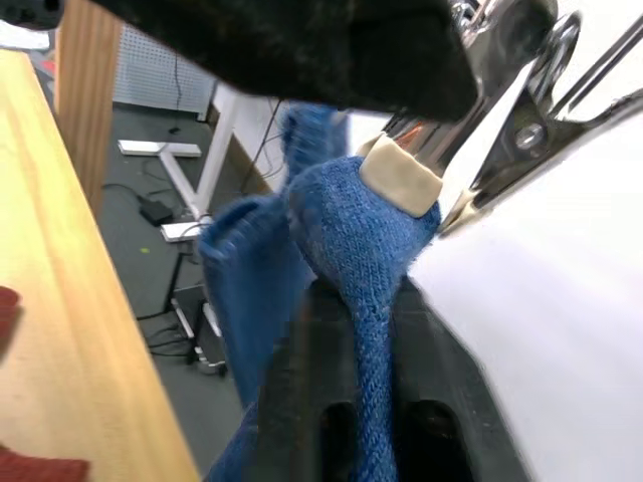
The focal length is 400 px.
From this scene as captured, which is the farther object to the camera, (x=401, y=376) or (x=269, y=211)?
(x=269, y=211)

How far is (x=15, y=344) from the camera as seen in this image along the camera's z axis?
0.691 feet

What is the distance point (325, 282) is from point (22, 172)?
12.97 inches

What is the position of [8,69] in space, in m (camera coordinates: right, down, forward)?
(-0.319, -0.170, 0.391)

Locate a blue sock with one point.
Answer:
(358, 251)

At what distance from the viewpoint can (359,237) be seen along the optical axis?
77 millimetres

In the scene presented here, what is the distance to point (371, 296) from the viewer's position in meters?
0.070

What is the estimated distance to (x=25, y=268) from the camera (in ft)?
0.805

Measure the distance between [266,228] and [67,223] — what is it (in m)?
0.243

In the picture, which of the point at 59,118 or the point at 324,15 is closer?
the point at 324,15

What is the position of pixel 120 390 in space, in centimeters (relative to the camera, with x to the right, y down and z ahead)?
(-11.3, 8.4, 21.5)

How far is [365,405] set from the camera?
61mm

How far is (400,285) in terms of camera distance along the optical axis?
3.08 inches

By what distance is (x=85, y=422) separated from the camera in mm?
197

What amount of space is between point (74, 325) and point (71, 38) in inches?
10.65

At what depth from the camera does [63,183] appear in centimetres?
31.1

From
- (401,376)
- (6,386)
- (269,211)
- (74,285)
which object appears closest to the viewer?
(401,376)

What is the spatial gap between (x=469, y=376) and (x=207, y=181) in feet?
4.004
